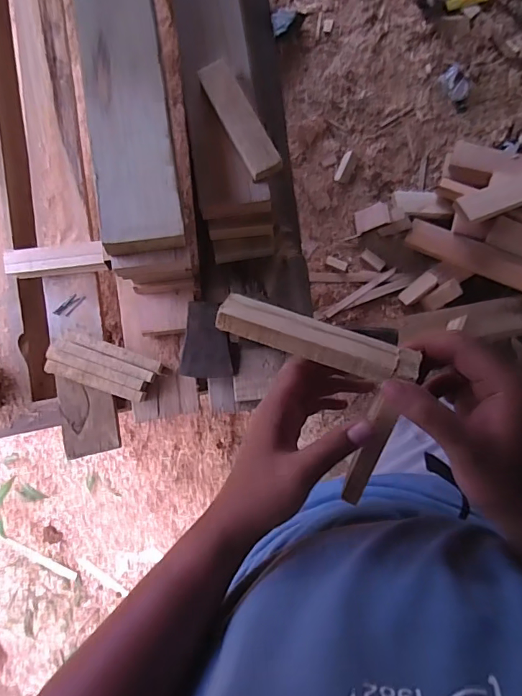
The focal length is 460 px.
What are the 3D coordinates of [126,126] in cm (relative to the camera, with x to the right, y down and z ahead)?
(-13.4, -21.9, 46.0)

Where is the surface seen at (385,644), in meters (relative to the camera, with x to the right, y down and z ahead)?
(0.066, 0.158, 0.246)

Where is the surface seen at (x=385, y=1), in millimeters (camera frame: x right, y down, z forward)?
(393, -1092, 1461)

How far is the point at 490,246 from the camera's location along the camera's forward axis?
132.2cm

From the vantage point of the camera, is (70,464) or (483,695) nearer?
(483,695)

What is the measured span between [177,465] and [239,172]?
0.955 metres

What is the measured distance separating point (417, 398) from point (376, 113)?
1.412 meters

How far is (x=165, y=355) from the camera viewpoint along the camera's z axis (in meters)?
0.670

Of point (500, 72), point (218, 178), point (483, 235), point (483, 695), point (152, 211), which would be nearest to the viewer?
point (483, 695)

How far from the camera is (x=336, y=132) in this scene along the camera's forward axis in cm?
144.3

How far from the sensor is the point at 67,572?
61.41 inches

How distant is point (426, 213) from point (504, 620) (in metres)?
1.273

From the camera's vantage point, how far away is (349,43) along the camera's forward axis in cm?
144.5

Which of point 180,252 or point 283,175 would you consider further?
point 283,175

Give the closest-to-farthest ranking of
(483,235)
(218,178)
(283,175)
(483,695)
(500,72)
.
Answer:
1. (483,695)
2. (218,178)
3. (283,175)
4. (483,235)
5. (500,72)

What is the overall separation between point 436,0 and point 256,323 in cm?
161.8

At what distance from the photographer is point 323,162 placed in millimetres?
1423

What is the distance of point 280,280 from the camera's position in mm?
657

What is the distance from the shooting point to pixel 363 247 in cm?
139.7

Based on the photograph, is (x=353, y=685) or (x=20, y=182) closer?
(x=353, y=685)

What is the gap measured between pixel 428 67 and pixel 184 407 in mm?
1395

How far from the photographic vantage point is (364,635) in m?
0.253

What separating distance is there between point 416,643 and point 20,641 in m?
1.756
